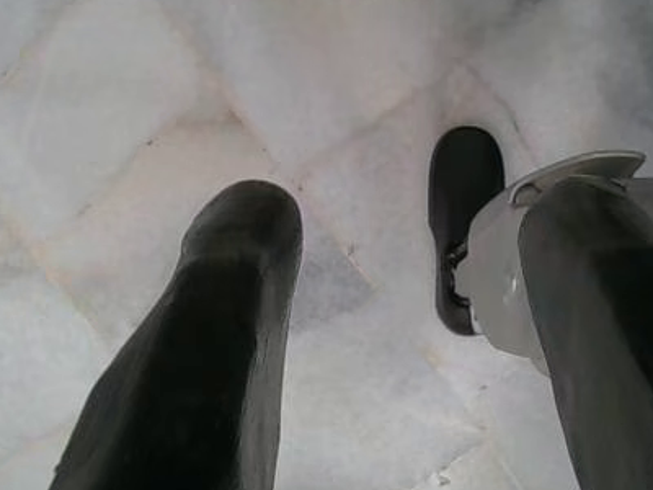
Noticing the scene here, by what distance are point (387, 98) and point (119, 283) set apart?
1.047 feet

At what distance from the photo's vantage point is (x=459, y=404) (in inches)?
25.68

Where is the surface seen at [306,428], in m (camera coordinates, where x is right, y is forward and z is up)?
(-0.019, 0.671, -0.182)

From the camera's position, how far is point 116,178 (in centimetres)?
64.5

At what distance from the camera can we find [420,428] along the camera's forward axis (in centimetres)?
66.0

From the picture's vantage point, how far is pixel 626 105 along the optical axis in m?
0.592

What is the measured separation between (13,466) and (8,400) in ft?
0.229

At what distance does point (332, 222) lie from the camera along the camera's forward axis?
0.634 meters

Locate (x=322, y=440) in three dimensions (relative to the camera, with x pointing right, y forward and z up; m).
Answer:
(-0.003, 0.671, -0.193)

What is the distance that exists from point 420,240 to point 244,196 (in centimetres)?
54.4

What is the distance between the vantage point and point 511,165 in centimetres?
61.0

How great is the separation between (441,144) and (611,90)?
0.549 ft

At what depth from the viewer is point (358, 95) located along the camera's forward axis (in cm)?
61.1

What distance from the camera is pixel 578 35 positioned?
1.918ft

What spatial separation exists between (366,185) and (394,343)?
0.515 ft

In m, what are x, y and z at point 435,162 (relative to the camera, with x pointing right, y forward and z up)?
(0.102, 0.609, 0.078)

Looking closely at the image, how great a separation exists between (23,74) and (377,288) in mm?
401

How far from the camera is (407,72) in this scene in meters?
0.604
